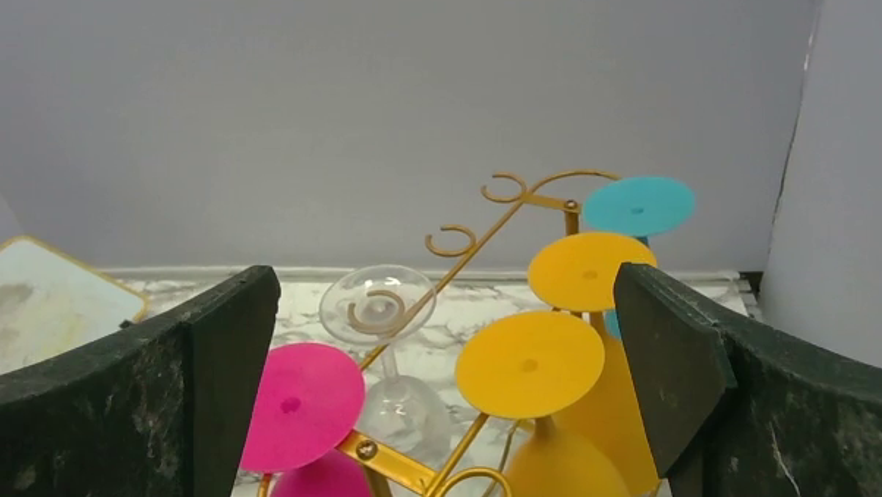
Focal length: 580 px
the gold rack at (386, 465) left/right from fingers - 3.1 cm left
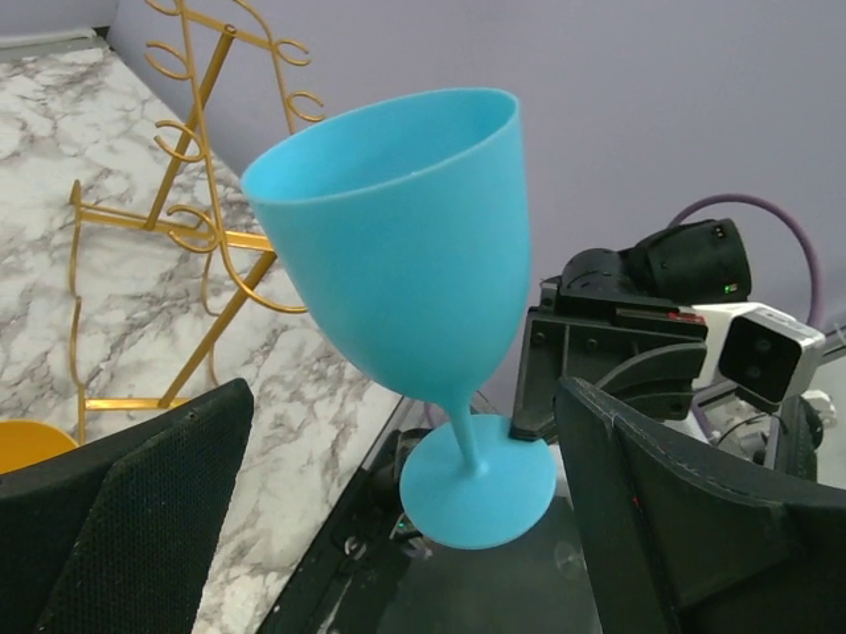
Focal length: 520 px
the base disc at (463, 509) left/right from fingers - 2.3 cm right
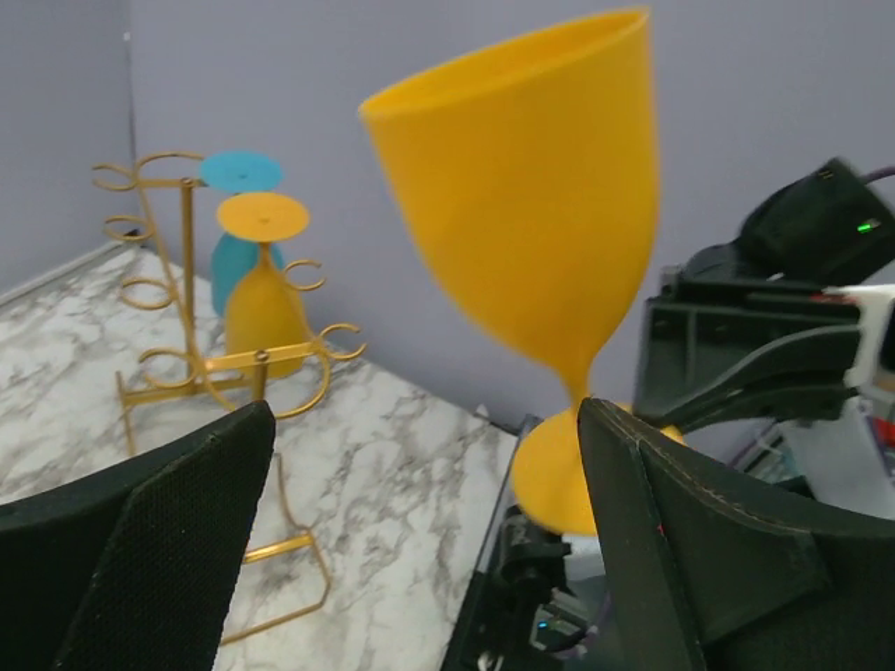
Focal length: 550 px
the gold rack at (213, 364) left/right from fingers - 14.5 cm left
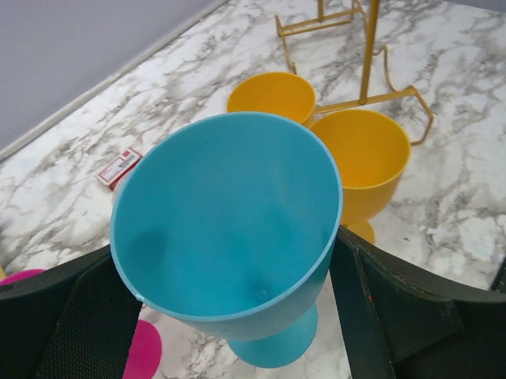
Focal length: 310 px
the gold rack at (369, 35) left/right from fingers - 13.8 cm right
